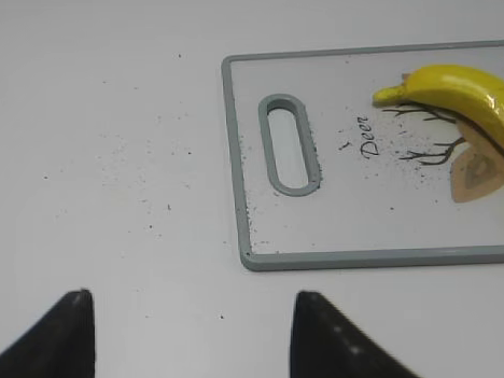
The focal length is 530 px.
how far till the fingertips are even with the cutting board seen at <344, 184>
In cm, please. Round it. Tell me briefly. Answer: 28 centimetres ahead.
How should I move, left or right, to get my gripper in line with the cutting board seen at <344, 184>? Tell me briefly. Answer: That's right.
